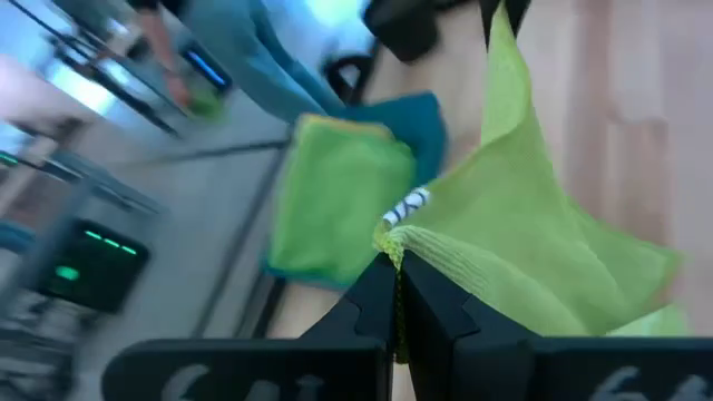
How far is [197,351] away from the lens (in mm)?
35

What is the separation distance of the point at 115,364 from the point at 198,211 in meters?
2.624

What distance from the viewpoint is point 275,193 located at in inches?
82.15

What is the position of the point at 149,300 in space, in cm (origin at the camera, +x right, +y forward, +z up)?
(-127.9, 217.7, -58.3)

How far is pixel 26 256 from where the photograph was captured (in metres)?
2.112

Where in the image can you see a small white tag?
(406, 206)

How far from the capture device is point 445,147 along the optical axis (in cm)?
46.4

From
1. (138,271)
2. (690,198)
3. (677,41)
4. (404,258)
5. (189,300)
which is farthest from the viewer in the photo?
(138,271)

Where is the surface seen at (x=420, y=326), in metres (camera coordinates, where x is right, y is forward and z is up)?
(0.013, 0.078, -0.026)

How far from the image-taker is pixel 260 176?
2.273 meters

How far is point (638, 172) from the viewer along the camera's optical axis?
33.1 centimetres

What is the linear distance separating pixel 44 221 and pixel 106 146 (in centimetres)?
124.0

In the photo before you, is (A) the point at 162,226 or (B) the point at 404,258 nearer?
(B) the point at 404,258

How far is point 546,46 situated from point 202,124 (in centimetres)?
328.8

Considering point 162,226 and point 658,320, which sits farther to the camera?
point 162,226

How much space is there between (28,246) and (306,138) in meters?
2.638

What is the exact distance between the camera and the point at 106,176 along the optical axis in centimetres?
250.1

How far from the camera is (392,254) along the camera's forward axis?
0.332 ft
